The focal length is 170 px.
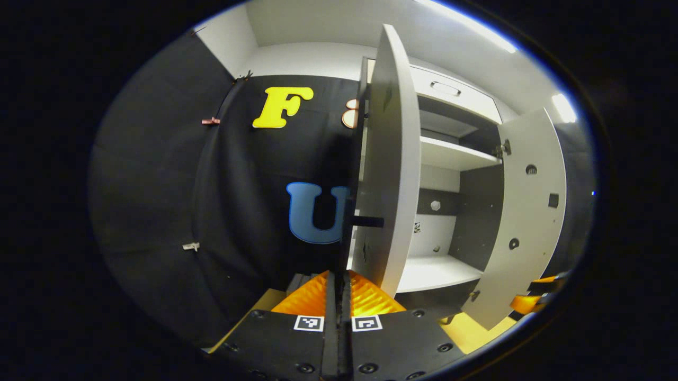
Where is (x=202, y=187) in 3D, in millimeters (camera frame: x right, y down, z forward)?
(-595, -28, 573)

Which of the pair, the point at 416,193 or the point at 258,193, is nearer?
the point at 416,193

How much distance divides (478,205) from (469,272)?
0.27 m

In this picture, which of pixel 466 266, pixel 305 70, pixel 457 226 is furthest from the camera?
pixel 305 70

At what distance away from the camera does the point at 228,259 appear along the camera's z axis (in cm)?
58.3

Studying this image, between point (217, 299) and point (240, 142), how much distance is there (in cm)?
94.4

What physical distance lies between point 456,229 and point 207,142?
1.18m

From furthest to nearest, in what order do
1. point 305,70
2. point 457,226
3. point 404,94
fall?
1. point 305,70
2. point 457,226
3. point 404,94

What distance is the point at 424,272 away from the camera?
425 mm

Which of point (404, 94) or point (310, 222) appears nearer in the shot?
point (404, 94)

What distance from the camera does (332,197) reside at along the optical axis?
2.018ft

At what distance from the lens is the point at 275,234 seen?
59.9cm

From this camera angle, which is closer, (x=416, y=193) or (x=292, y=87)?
(x=416, y=193)

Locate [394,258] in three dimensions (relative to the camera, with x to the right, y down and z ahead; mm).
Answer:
(45, 60, 120)

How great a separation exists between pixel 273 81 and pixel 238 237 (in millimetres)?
879

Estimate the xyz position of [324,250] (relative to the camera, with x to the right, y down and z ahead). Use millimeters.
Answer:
(-50, 245, 603)

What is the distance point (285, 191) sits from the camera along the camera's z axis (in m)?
0.61

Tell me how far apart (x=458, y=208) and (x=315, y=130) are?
693mm

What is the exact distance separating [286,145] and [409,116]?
58.7 centimetres

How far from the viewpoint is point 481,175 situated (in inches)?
17.40

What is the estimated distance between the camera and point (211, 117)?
57.0cm

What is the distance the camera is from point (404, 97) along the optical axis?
0.12 metres

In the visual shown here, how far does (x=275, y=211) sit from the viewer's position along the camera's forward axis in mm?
604
